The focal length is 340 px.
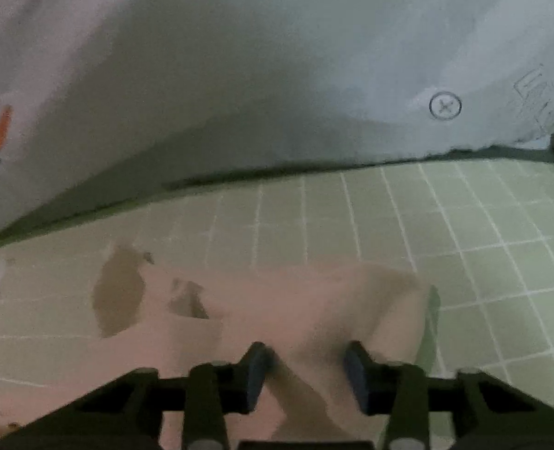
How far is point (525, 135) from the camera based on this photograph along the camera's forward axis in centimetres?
28.5

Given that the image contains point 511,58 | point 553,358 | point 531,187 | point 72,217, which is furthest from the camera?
point 72,217

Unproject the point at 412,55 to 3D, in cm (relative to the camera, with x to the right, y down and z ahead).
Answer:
(10.9, -14.6, 24.9)

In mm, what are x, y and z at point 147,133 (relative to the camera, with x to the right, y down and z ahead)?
(-124, -89, 307)

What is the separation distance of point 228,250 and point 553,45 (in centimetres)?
35.1

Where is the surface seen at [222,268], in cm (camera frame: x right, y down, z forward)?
(-4.1, 3.2, 25.5)

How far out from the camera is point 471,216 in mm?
248

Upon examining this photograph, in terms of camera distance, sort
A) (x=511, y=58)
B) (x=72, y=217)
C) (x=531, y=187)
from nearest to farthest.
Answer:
(x=511, y=58), (x=531, y=187), (x=72, y=217)

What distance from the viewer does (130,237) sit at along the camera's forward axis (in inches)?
12.35

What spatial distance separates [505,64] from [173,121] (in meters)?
0.31

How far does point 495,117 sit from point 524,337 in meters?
0.21

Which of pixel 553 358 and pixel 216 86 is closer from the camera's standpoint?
pixel 553 358

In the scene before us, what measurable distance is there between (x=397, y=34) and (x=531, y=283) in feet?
0.71

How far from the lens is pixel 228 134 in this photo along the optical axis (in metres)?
0.32

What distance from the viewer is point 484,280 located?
0.20m

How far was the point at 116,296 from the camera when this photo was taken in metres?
0.25

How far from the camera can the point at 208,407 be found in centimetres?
6.6

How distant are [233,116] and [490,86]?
0.24 m

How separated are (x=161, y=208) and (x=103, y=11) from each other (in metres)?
0.20

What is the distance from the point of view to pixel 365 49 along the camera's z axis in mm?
253

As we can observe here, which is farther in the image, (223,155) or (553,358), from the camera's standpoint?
(223,155)

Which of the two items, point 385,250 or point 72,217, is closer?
point 385,250

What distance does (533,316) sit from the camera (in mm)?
168
